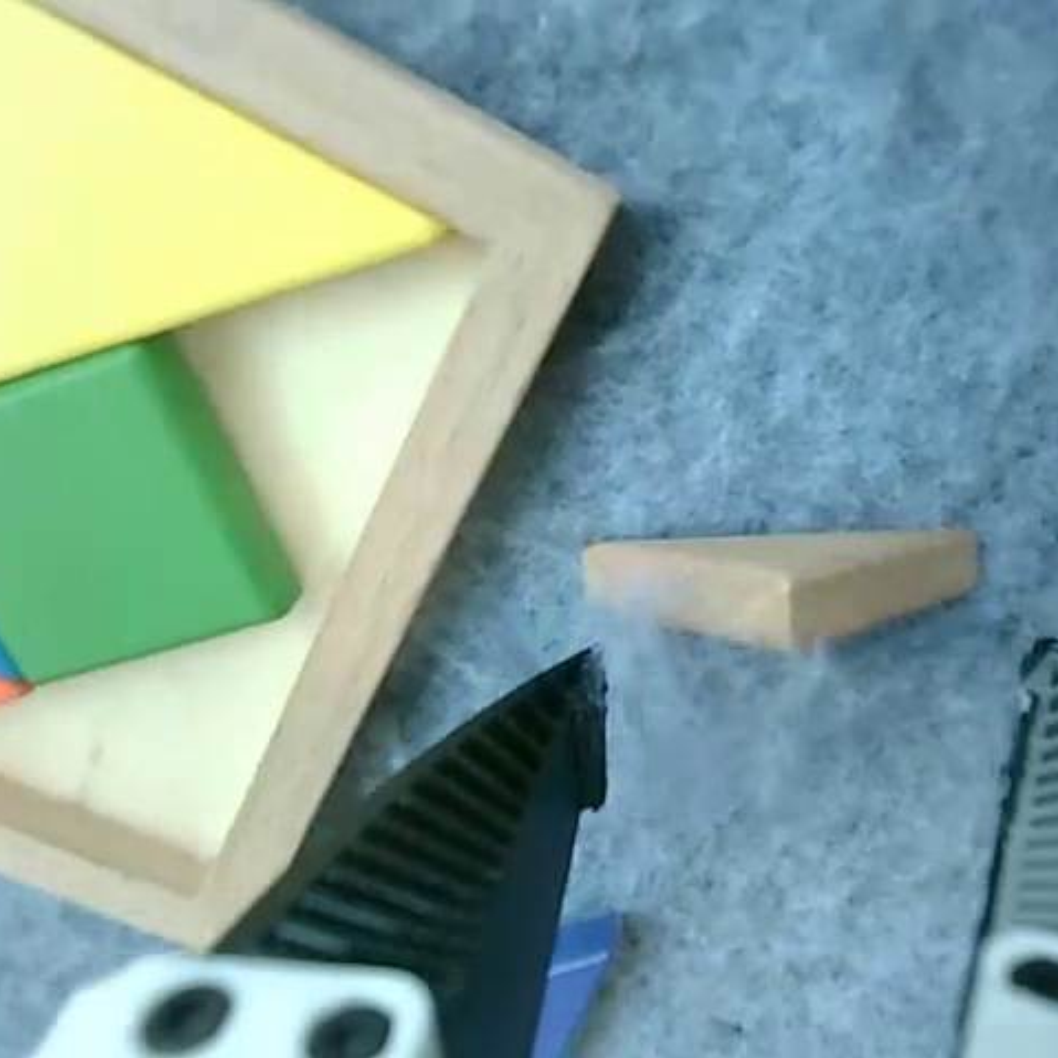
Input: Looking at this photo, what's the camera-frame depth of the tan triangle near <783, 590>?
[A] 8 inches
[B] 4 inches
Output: B
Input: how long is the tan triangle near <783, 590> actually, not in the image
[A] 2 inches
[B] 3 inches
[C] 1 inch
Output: A
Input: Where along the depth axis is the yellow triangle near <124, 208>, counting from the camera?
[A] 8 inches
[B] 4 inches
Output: B
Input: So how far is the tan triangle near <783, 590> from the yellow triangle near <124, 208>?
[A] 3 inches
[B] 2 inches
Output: A
